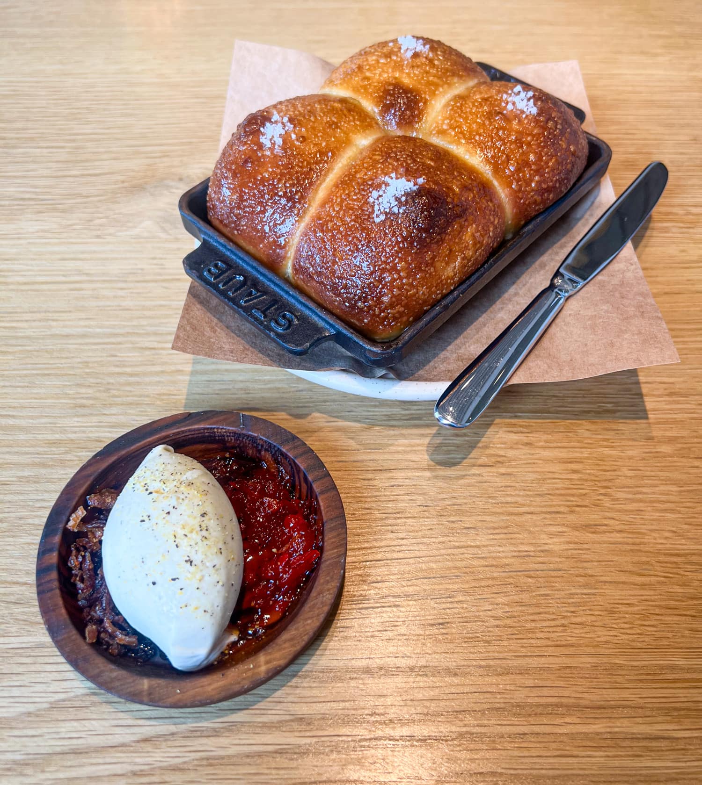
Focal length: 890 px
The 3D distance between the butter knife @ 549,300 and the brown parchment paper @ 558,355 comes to 3.0cm.
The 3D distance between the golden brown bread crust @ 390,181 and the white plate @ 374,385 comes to 8.9cm.
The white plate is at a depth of 39.2cm.
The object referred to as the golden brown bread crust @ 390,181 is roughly 16.7cm long.
